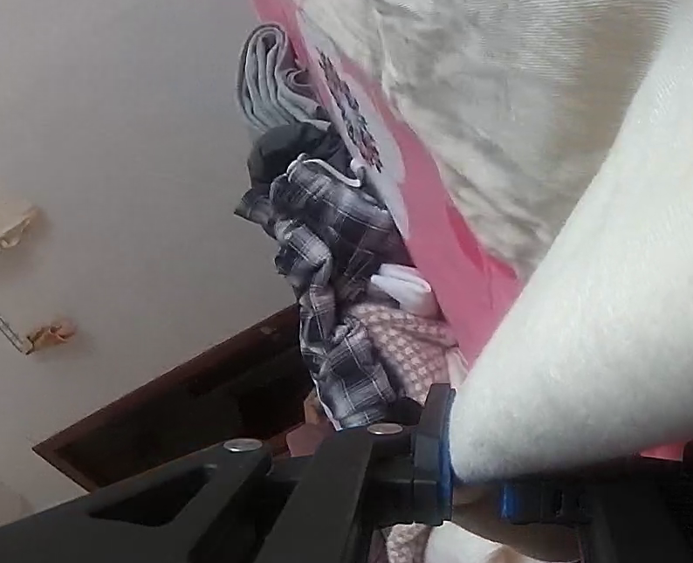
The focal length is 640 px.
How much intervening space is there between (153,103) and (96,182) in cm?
29.8

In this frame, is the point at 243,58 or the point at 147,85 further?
the point at 147,85

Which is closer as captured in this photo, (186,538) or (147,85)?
(186,538)

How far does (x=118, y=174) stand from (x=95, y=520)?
6.362 ft

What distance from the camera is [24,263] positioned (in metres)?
1.91

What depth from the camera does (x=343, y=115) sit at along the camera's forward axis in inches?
24.87

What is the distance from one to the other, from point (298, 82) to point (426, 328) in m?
0.34

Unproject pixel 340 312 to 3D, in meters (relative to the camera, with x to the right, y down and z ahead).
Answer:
(-0.006, 0.031, 0.643)

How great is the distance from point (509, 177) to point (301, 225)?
47.9 centimetres

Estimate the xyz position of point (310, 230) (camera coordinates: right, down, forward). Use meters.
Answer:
(-0.036, -0.050, 0.643)

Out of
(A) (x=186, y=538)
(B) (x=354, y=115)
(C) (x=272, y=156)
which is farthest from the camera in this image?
(C) (x=272, y=156)

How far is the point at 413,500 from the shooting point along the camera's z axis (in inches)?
3.79

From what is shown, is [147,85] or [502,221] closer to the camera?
[502,221]

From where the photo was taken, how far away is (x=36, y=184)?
1784mm

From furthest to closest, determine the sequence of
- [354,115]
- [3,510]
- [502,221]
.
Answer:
[3,510]
[354,115]
[502,221]

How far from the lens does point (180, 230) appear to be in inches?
80.77

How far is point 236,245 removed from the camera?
7.112 ft

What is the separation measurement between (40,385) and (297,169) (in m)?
1.99

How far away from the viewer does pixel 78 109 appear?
170.5 centimetres

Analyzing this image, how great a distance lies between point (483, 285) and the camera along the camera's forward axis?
386mm

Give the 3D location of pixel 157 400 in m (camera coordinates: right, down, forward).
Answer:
(-0.758, 0.466, 2.487)

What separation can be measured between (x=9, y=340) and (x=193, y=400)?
79.4 cm

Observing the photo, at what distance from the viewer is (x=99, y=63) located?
65.11 inches
